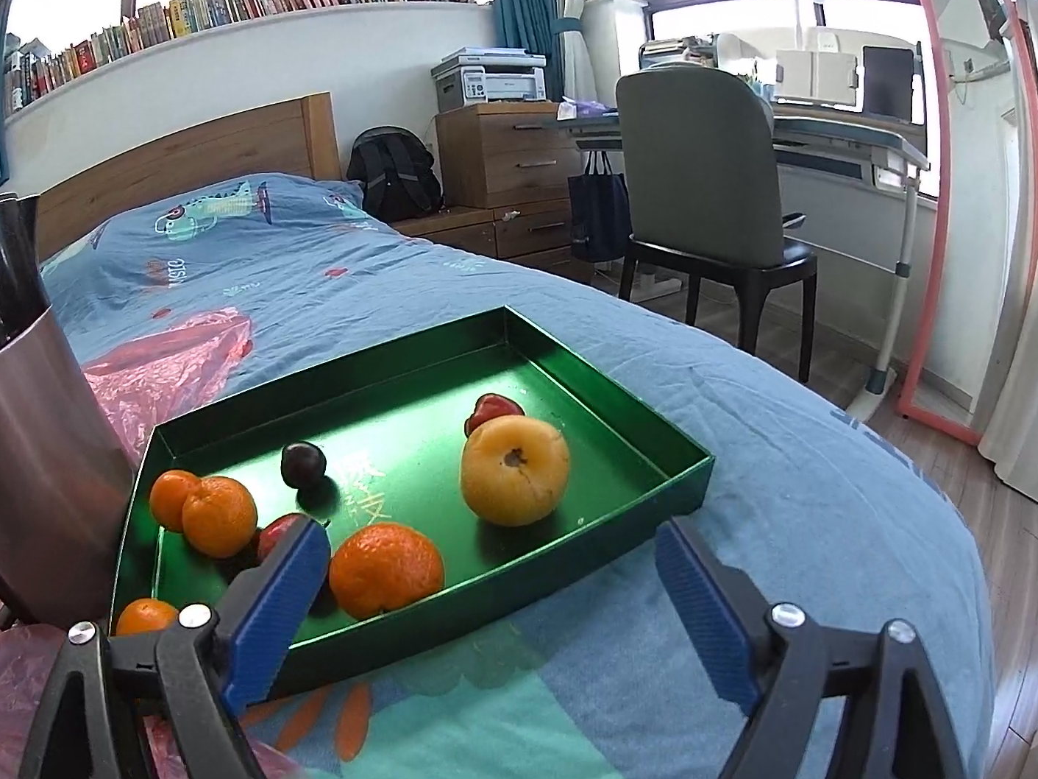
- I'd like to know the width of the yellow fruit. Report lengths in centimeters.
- 5.0 centimeters
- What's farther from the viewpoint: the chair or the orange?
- the chair
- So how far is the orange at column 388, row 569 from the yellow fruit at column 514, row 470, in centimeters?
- 7.0 centimeters
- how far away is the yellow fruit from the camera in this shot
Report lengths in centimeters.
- 19.6 centimeters
